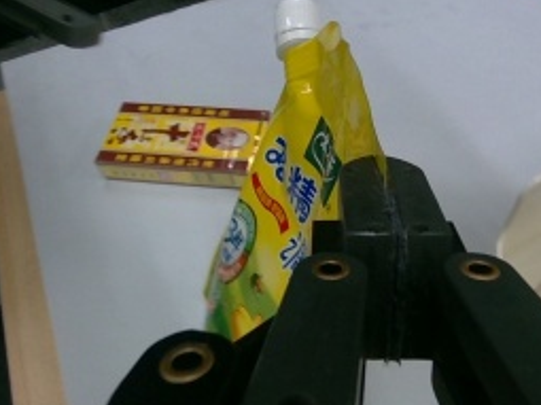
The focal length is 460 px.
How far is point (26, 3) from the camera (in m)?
0.177
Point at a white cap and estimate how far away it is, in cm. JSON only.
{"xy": [298, 20], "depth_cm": 18.7}
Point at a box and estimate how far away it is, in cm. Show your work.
Pixel: (185, 145)
Edge pixels: (179, 184), (184, 107)
Apparent size = √((184 − 179)² + (184 − 107)²) = 77 px
Real size ≈ 6.1 cm
Depth = focal length × real size / apparent size = 460 × 6.1 / 77 = 36.4 cm
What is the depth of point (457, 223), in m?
0.316
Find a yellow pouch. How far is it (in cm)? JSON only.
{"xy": [319, 136], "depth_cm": 17.6}
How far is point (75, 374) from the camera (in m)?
0.269
